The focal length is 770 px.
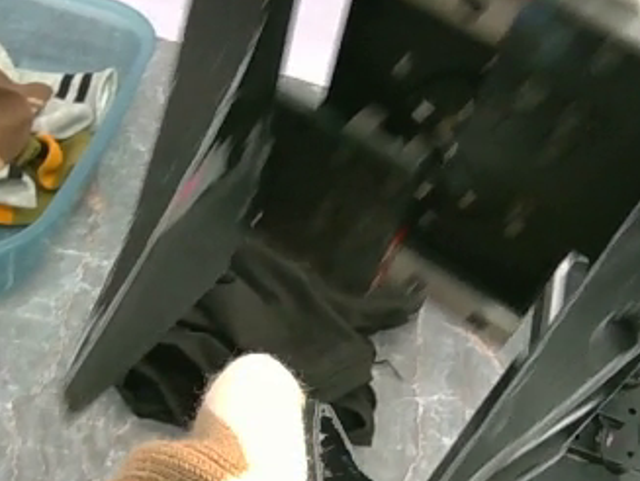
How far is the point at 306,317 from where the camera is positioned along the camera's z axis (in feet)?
1.708

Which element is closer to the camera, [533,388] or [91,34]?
[533,388]

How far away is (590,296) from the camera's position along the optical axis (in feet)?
0.482

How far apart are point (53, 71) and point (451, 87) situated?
648 mm

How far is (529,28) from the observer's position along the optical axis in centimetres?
15.5

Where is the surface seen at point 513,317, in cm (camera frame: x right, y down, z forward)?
(4.9, 2.0, 19.4)

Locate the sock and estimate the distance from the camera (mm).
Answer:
[245,450], 103 mm

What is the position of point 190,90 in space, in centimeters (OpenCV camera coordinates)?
(-2.8, -3.2, 17.2)

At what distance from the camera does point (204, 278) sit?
0.204m

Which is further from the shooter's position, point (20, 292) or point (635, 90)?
point (20, 292)

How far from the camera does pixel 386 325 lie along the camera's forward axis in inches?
22.15

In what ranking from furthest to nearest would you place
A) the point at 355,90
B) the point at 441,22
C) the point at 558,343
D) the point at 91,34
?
the point at 91,34, the point at 355,90, the point at 441,22, the point at 558,343

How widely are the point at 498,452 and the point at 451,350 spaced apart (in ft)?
1.442

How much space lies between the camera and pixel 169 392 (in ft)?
1.557

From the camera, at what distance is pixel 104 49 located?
28.99 inches

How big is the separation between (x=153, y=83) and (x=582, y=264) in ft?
2.191

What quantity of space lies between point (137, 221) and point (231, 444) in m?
0.080

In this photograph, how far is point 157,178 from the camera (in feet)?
0.565
